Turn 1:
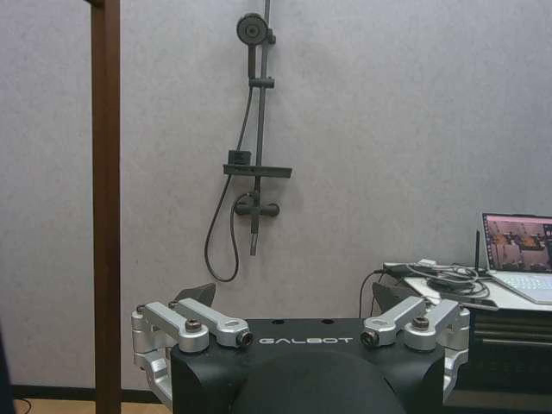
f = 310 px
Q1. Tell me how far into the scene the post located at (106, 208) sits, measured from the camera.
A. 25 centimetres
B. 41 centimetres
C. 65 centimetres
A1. C. 65 centimetres

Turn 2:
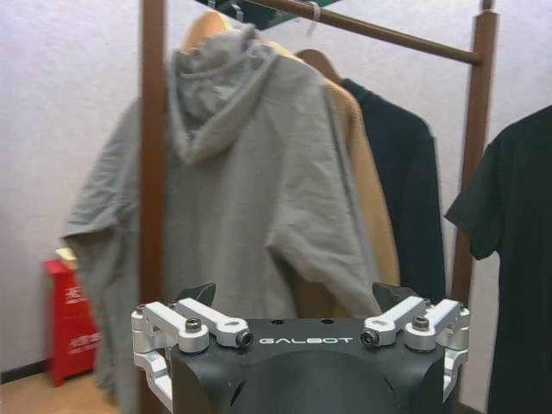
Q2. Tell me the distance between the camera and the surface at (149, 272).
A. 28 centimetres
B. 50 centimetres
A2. B. 50 centimetres

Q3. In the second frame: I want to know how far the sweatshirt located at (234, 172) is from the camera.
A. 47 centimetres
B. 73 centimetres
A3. A. 47 centimetres

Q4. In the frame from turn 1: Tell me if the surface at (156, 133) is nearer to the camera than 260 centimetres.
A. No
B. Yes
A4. B. Yes

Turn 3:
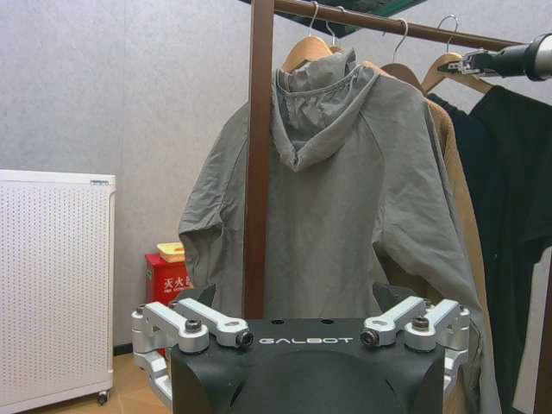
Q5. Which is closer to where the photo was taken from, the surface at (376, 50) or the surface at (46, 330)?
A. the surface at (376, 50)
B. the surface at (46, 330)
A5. B. the surface at (46, 330)

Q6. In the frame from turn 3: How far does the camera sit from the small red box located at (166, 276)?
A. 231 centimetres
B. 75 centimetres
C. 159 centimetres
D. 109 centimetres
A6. C. 159 centimetres

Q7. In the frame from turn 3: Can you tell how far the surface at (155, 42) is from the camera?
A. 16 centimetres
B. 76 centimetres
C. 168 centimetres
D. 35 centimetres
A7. C. 168 centimetres

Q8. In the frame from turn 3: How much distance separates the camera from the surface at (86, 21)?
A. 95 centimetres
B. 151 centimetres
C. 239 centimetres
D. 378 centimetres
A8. B. 151 centimetres

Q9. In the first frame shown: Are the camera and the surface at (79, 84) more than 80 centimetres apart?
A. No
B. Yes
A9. B. Yes

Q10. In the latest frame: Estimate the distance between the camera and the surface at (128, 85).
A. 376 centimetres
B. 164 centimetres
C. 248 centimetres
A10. B. 164 centimetres

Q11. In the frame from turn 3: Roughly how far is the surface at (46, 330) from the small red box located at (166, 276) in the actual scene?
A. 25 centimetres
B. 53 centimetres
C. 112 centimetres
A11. B. 53 centimetres

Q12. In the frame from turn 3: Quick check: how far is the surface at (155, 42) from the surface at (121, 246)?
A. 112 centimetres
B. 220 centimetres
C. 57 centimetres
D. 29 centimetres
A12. A. 112 centimetres

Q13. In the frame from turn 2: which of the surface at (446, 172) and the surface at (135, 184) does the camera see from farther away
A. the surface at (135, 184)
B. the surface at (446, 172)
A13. B. the surface at (446, 172)

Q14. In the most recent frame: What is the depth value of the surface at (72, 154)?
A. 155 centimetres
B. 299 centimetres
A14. A. 155 centimetres

